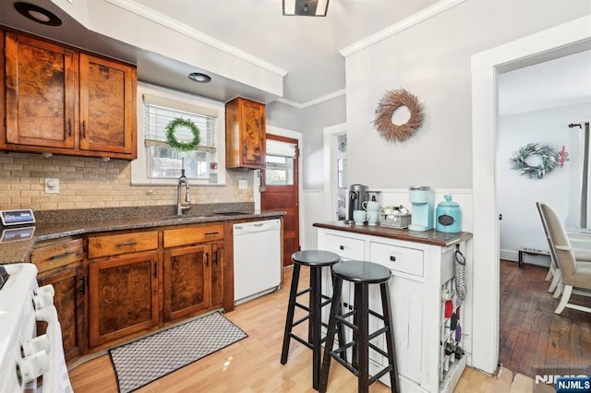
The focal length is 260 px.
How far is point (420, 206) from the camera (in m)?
1.762
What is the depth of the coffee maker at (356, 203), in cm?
216.0
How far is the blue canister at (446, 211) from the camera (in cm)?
177.1
